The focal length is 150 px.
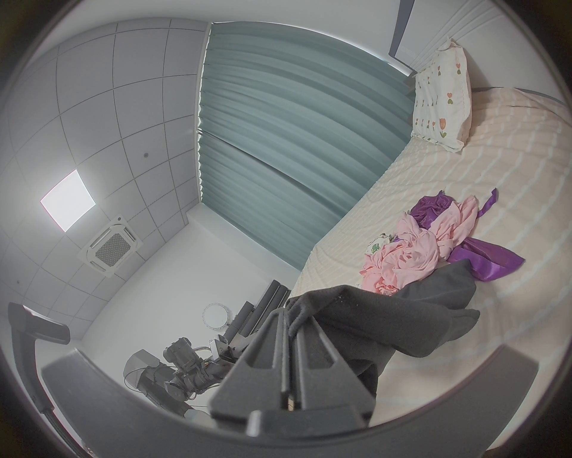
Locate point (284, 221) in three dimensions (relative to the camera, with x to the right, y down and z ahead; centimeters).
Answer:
(-1.3, -12.0, 249.1)

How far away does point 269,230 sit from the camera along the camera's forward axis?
2826 mm

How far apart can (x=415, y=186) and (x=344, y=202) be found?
124.4 centimetres

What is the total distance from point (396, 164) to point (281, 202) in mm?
1599

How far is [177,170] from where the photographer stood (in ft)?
7.20

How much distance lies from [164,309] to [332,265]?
3.23 metres

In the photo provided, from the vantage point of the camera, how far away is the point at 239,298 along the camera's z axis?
2.84 meters

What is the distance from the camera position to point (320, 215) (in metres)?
2.07

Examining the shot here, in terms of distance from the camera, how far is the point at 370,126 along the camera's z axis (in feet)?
3.78

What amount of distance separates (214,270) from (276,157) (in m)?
2.50

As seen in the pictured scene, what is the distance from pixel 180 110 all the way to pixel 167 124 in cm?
27.6

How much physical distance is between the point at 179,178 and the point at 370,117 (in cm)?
295.1

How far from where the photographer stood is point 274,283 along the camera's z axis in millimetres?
2920

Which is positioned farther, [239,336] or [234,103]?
[239,336]

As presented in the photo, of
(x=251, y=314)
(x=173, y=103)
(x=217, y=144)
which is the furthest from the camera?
(x=251, y=314)

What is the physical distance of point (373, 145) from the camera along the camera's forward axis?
1.25 m

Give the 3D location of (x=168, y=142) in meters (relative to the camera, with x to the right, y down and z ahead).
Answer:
(-1.699, -1.258, 1.717)

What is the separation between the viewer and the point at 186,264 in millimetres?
2870

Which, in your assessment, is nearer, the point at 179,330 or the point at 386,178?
the point at 386,178

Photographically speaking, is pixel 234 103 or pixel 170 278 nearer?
pixel 234 103

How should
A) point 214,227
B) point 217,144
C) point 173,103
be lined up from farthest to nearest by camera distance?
1. point 214,227
2. point 217,144
3. point 173,103

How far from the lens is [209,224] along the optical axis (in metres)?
3.13

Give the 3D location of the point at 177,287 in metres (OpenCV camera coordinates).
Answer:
(-2.161, 1.165, 2.583)
